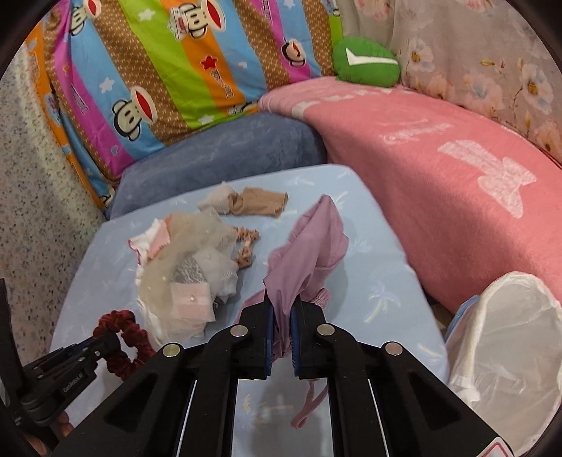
Operator: the depth at pixel 454,205? Measure in cm. No need to be exact.
Robot: 27 centimeters
Operator: Pixel 98,211 — depth? Measure in cm. No need to be exact.
Robot: 68 centimeters
Operator: Could you estimate how far pixel 348,59 is from the camera? Measure in cm. No need to be exact.
Robot: 78 centimeters
